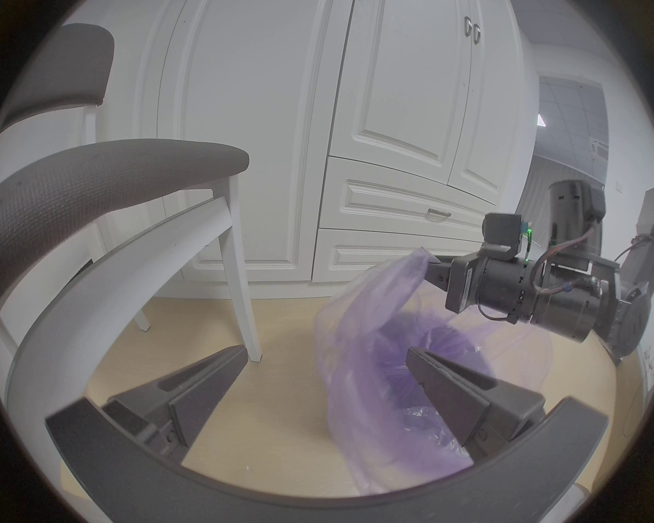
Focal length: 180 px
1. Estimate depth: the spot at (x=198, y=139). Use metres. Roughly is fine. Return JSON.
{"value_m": 0.28}
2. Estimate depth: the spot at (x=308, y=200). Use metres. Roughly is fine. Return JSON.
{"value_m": 0.42}
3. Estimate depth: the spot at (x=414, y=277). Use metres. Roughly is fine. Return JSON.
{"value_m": 0.18}
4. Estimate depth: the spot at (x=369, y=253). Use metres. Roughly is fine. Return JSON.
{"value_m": 0.55}
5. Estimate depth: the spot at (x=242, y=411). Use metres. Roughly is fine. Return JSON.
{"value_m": 0.28}
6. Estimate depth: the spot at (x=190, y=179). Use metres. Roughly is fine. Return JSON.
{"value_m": 0.09}
